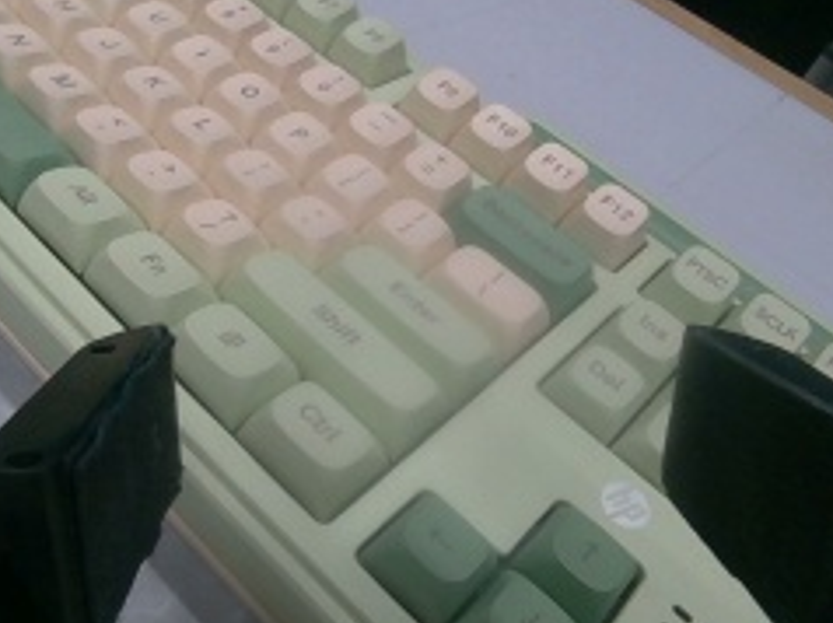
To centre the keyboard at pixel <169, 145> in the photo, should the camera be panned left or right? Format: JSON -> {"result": "left"}
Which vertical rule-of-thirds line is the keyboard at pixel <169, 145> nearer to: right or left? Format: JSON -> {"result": "left"}
